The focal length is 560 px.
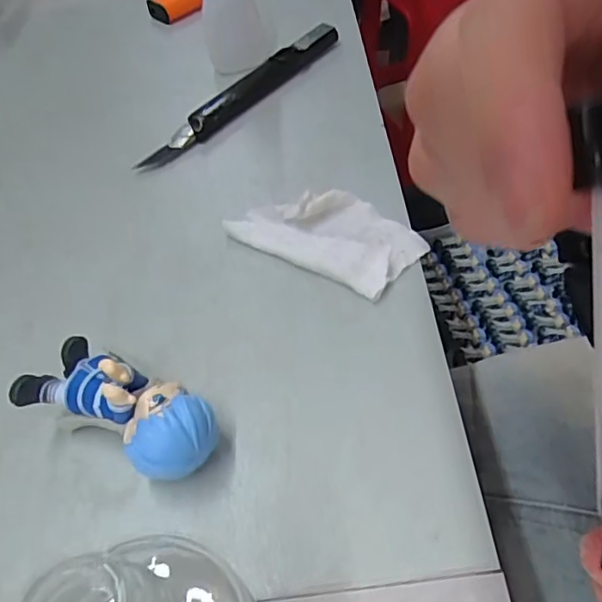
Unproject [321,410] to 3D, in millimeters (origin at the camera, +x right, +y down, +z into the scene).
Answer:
(7, 38, 196)

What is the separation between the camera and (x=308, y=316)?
22.2 centimetres

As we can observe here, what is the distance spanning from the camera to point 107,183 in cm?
29.2

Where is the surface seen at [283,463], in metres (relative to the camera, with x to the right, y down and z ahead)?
(-0.005, 0.053, 0.184)

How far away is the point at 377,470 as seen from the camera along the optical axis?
0.180 meters

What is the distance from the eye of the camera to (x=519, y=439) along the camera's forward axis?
1.057 ft

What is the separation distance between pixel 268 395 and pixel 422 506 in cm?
6.5

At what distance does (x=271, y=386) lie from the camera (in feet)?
0.675

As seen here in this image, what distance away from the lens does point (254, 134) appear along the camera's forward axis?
31.9 cm

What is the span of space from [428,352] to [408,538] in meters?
0.066

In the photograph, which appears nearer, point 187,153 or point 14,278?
point 14,278

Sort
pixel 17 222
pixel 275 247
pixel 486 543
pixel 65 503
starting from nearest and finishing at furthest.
pixel 486 543, pixel 65 503, pixel 275 247, pixel 17 222

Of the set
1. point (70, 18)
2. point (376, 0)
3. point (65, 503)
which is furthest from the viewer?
point (376, 0)

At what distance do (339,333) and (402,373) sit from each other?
0.095 ft

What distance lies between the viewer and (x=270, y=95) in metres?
0.319

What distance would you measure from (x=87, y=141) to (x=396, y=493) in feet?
0.818

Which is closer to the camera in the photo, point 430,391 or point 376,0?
point 430,391

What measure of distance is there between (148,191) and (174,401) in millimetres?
142

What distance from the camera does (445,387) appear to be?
0.641ft

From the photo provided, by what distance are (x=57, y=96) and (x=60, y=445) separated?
0.768 feet

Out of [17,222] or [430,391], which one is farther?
[17,222]

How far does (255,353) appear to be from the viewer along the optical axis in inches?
8.54

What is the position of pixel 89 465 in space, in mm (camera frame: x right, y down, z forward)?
(-69, 54, 191)
